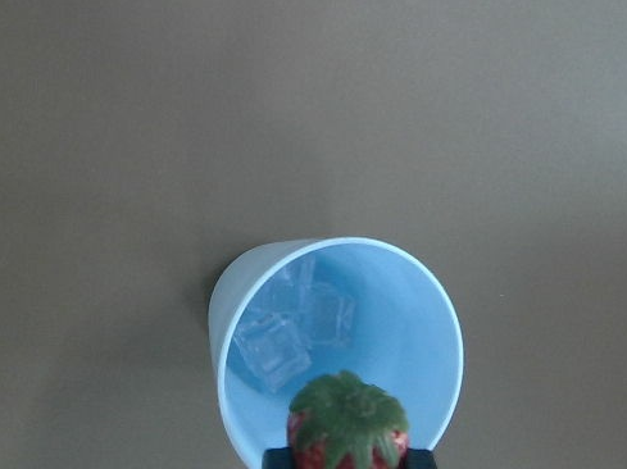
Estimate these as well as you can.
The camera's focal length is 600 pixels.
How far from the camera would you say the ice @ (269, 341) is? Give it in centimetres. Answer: 24.0 cm
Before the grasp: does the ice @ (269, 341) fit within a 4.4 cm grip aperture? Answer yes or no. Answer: Yes
